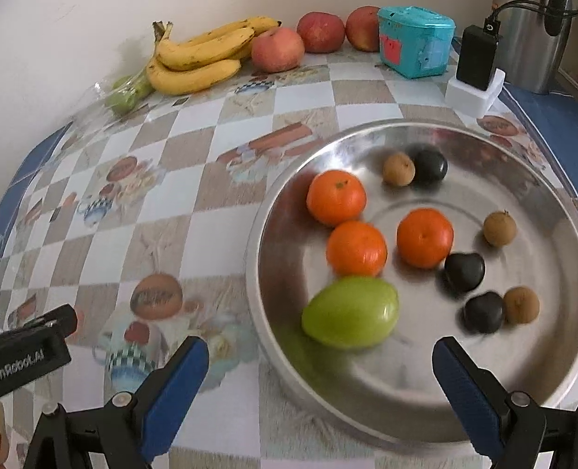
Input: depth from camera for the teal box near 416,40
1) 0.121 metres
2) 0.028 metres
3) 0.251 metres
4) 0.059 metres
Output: 3) 0.251 metres
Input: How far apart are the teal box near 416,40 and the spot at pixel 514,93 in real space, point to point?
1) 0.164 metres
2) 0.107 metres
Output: 1) 0.164 metres
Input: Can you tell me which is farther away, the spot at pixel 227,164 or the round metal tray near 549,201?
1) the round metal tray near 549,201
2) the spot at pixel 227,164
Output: 2) the spot at pixel 227,164
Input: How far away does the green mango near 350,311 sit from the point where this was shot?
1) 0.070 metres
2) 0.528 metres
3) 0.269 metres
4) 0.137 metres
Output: 4) 0.137 metres
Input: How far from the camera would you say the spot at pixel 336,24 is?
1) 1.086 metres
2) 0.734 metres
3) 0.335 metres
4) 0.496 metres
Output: 3) 0.335 metres
